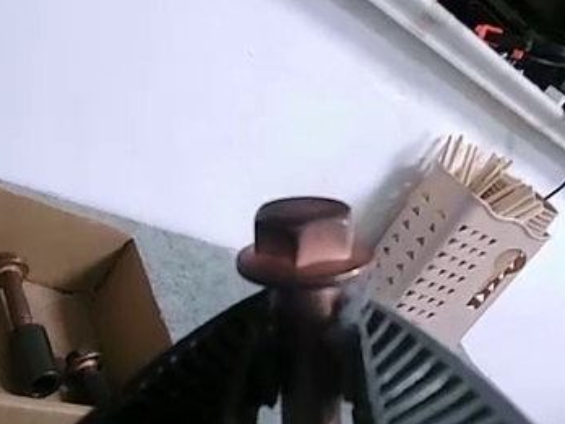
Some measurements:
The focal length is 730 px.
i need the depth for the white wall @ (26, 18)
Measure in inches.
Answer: 19.7 inches
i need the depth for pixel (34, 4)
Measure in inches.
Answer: 19.6 inches
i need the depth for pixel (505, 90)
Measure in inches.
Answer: 29.2 inches
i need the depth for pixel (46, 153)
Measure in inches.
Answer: 21.8 inches
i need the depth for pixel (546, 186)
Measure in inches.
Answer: 34.7 inches
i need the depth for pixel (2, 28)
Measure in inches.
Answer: 19.5 inches
